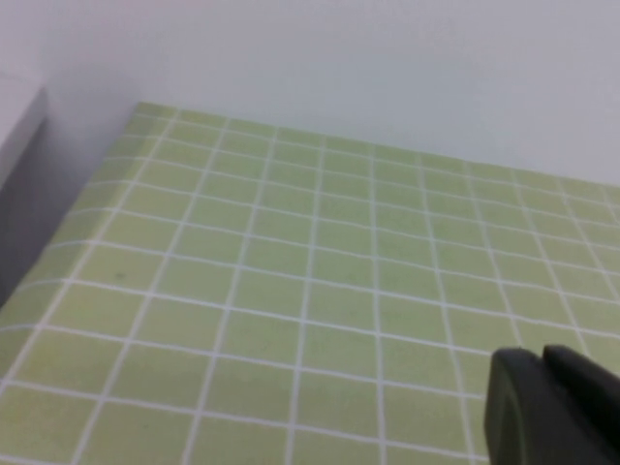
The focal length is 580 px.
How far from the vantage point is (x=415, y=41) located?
66.5cm

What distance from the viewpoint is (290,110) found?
72.8cm

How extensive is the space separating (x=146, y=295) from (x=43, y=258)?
0.102 m

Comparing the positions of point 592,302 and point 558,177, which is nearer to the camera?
point 592,302

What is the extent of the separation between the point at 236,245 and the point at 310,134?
0.855 feet

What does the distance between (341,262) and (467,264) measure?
123 millimetres

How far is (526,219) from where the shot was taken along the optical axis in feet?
2.095

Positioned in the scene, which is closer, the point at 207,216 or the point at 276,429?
the point at 276,429

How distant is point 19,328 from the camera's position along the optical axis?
39.9 cm

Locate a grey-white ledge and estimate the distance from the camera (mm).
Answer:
[15,120], 641 mm

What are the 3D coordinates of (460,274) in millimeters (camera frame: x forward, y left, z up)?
(534, -140, -32)

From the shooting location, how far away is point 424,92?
0.701 m

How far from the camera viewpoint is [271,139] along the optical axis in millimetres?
697

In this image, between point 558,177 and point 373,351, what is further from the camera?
point 558,177

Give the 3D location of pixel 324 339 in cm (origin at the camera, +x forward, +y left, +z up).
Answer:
(43.5, -1.3, -7.4)

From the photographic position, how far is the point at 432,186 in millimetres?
665

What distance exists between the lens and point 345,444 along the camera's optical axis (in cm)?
36.2

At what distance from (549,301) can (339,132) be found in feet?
1.106
